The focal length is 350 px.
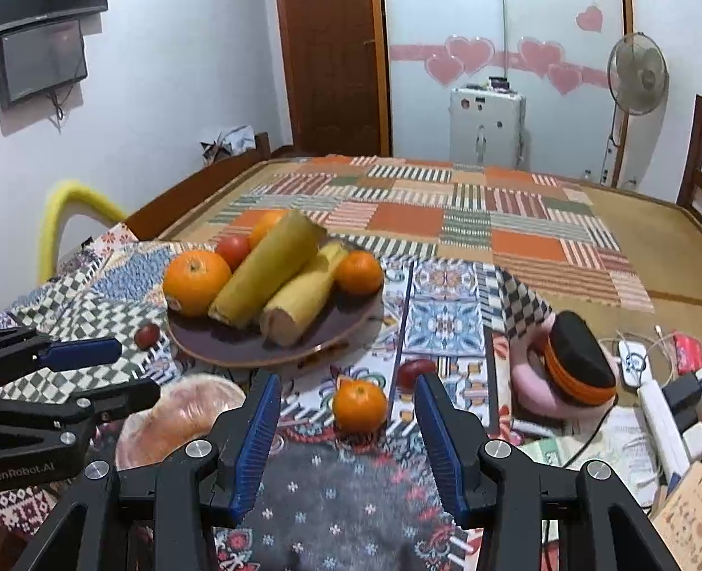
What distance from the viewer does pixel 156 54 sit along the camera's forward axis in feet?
4.414

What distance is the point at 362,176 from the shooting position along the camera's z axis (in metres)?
1.175

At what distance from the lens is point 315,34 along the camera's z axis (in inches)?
89.17

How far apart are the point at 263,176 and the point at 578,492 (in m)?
1.364

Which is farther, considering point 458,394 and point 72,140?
point 72,140

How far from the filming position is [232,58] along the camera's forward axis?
1985 millimetres

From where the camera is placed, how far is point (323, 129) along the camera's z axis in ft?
8.973

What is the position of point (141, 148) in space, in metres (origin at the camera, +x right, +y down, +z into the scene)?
(-1.033, -0.686, 1.436)

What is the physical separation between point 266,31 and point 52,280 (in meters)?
2.668

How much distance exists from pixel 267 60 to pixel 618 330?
9.578ft

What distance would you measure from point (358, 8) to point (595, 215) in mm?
2300

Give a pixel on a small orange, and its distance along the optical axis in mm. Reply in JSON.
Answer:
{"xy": [359, 406], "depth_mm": 197}

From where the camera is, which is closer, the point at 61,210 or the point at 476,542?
the point at 476,542

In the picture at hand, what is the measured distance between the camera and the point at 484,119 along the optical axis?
4.942 ft

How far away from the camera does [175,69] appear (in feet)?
4.975

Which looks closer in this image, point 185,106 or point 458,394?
point 458,394

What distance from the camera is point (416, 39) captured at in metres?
1.676

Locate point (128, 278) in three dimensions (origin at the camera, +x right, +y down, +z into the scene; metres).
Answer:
(-0.290, -0.011, 0.396)
